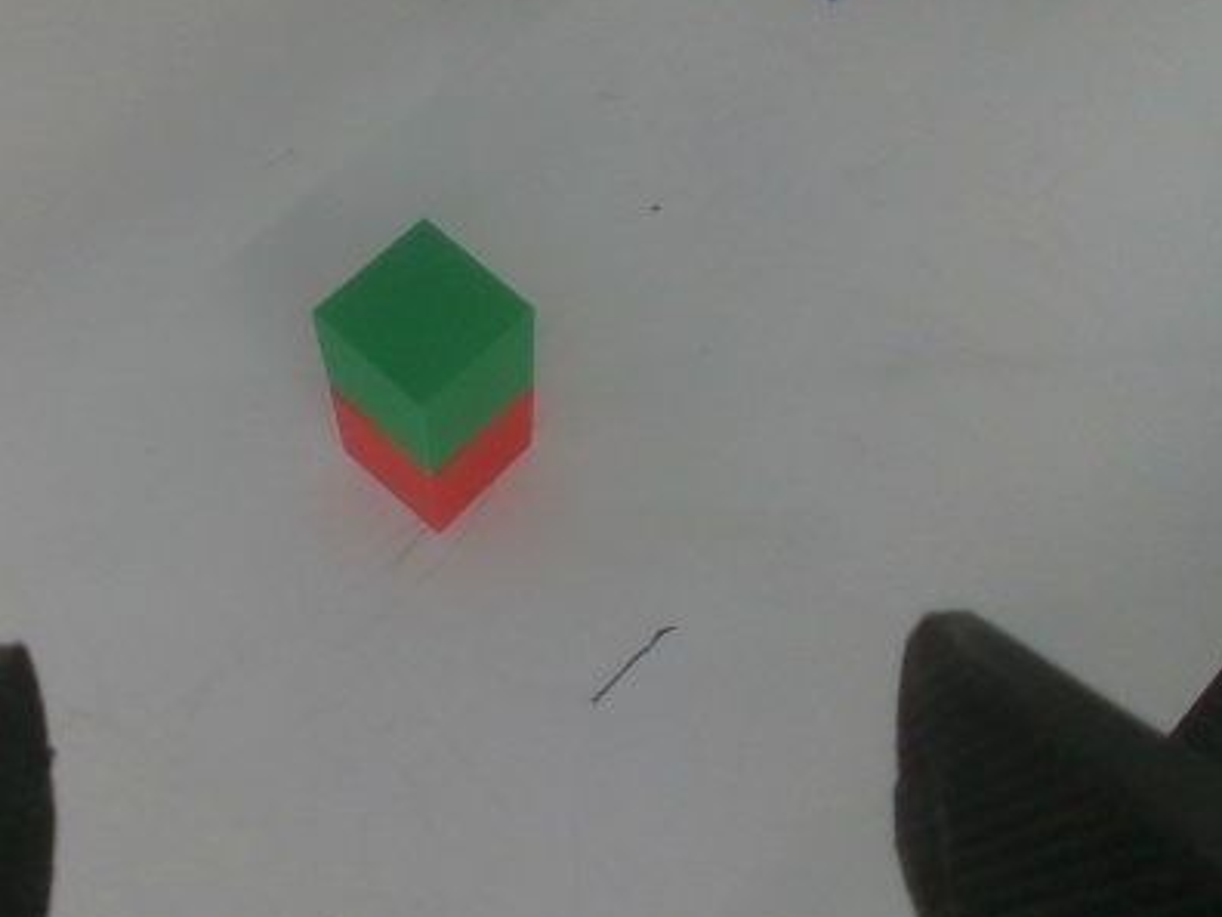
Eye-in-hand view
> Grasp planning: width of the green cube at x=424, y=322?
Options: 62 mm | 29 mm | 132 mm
62 mm
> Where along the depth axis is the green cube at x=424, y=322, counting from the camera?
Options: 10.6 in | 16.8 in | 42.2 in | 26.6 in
16.8 in
